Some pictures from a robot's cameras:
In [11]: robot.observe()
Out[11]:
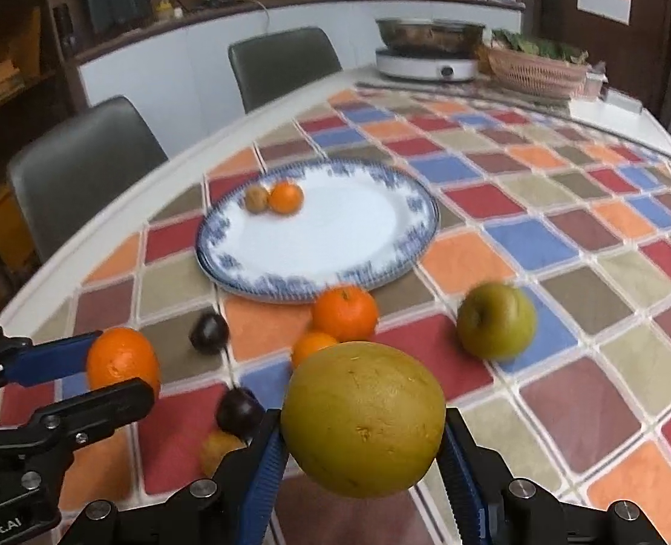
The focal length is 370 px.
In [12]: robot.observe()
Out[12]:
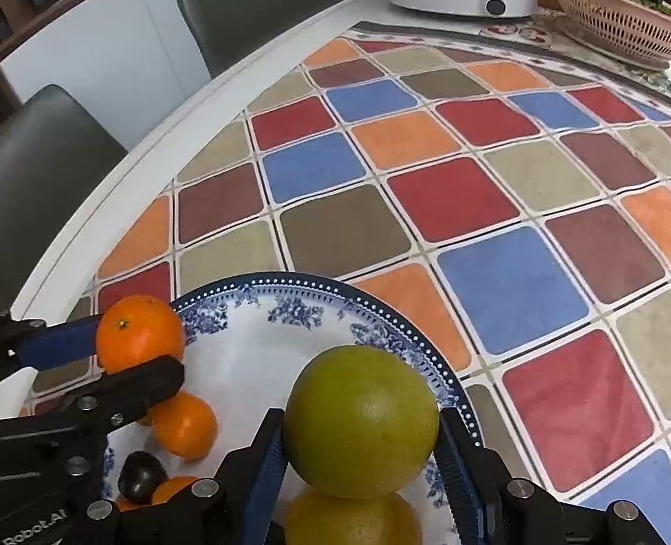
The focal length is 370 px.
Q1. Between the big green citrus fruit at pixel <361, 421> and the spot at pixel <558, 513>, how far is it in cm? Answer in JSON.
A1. {"value_cm": 5.3}

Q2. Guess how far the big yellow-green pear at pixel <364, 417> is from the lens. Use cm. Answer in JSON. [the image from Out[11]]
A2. {"value_cm": 8.7}

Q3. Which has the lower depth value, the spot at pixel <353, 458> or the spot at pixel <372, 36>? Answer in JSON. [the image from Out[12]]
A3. {"value": "spot at pixel <353, 458>"}

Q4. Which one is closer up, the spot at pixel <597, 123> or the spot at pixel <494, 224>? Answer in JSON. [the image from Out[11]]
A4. {"value": "spot at pixel <494, 224>"}

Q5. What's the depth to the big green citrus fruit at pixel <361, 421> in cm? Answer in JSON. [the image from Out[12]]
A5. {"value_cm": 8.9}

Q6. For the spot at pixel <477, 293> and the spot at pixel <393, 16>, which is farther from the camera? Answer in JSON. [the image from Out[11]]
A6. {"value": "spot at pixel <393, 16>"}

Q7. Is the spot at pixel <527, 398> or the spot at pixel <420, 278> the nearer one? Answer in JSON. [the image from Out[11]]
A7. {"value": "spot at pixel <527, 398>"}

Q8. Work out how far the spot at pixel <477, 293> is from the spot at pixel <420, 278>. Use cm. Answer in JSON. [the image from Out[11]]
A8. {"value_cm": 7.1}

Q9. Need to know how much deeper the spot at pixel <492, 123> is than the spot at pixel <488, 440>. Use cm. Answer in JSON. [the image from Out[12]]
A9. {"value_cm": 12.7}

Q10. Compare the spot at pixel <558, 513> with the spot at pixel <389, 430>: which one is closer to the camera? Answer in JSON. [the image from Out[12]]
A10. {"value": "spot at pixel <558, 513>"}

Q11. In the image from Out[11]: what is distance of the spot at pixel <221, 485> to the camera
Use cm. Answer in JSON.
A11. {"value_cm": 7.3}

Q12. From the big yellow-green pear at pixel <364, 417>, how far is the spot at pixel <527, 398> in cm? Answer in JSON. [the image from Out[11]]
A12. {"value_cm": 15.1}

